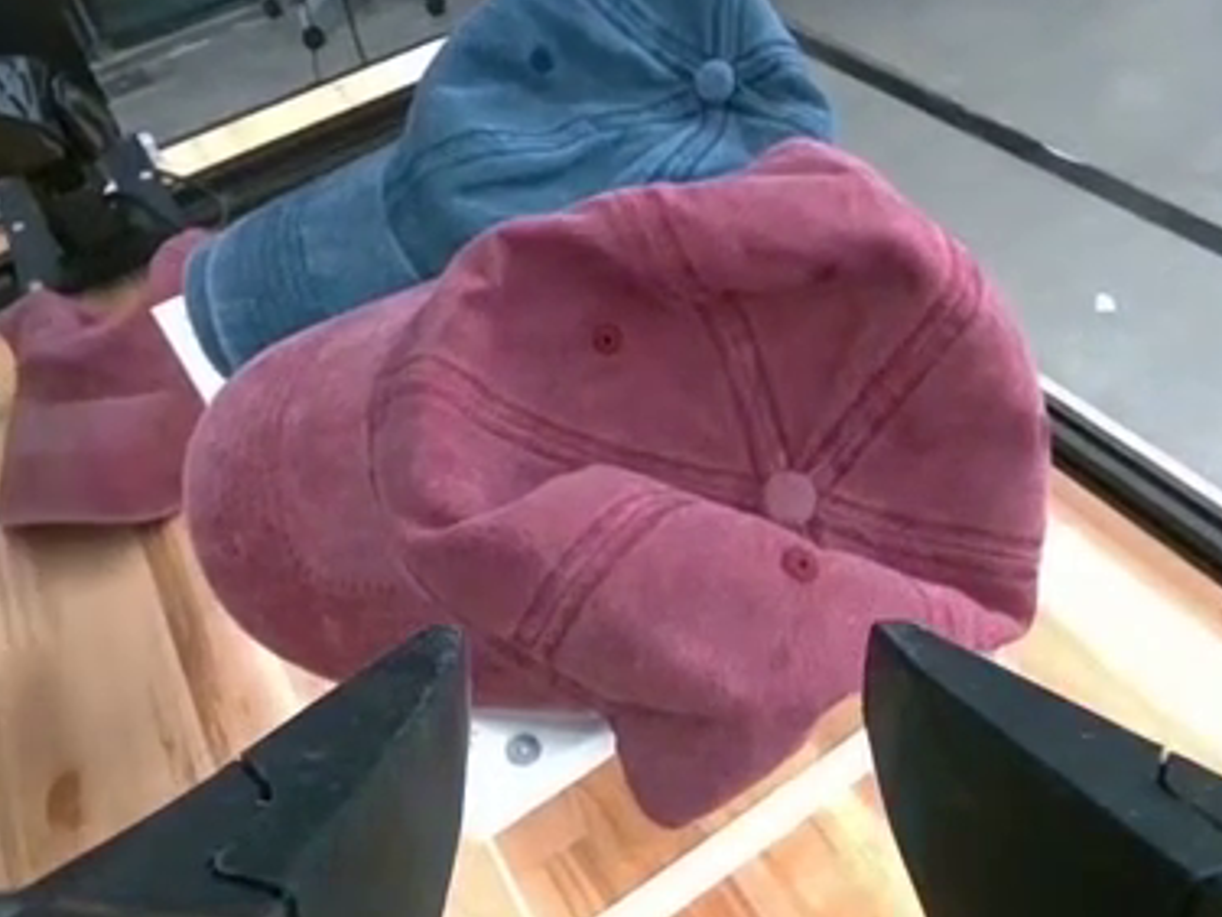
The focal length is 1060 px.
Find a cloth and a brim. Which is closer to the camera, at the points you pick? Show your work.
Cloth: at (661, 450), depth ≈ 30.6 cm
Brim: at (307, 258), depth ≈ 39.2 cm
Depths: 30.6 < 39.2
Closer: cloth
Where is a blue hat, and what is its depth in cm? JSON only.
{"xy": [615, 79], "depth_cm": 39.7}
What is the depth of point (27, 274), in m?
0.778
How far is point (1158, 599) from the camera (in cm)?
44.0
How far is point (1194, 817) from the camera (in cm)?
6.5
